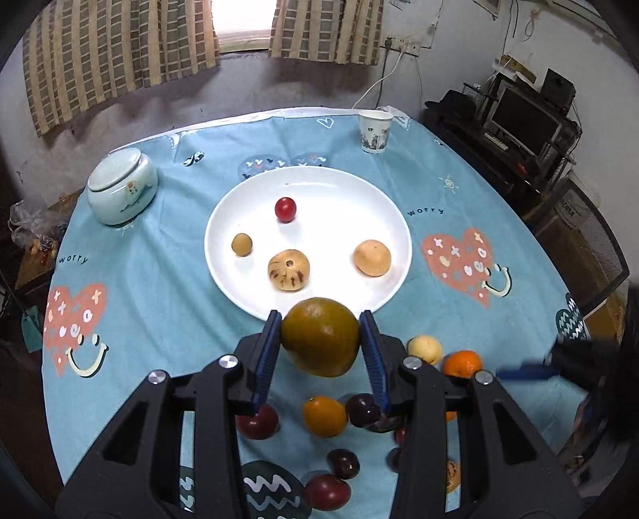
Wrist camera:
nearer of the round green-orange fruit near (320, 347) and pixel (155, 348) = the round green-orange fruit near (320, 347)
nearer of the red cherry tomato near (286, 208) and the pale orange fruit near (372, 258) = the pale orange fruit
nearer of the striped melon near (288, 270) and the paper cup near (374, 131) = the striped melon
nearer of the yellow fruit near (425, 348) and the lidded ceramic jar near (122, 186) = the yellow fruit
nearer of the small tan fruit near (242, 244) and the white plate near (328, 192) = the small tan fruit
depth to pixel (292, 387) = 21 cm
